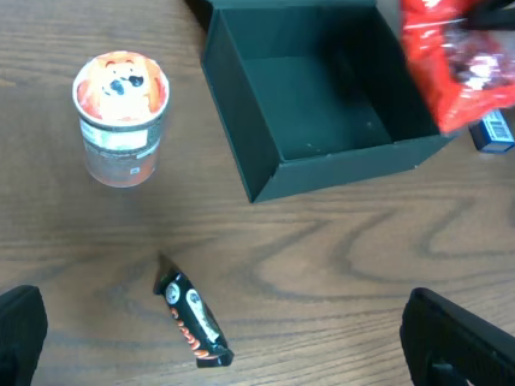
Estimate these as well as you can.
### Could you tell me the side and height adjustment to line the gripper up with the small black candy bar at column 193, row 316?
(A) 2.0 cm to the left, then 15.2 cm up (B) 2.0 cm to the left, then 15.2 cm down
B

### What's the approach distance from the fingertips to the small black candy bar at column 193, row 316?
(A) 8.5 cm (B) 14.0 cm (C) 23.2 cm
B

